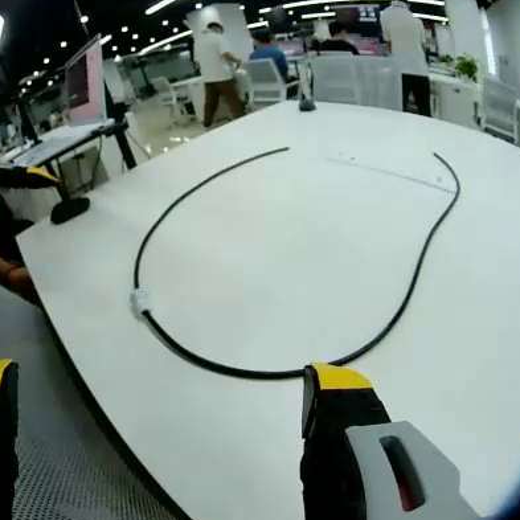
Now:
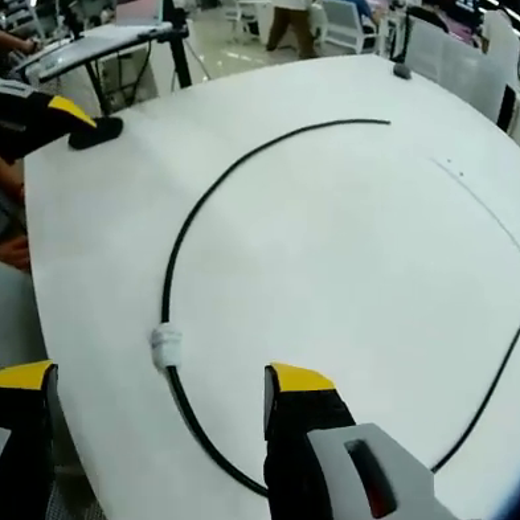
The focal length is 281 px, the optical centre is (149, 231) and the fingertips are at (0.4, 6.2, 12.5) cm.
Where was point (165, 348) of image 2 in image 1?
[139, 301]
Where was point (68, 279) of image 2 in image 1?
[68, 297]
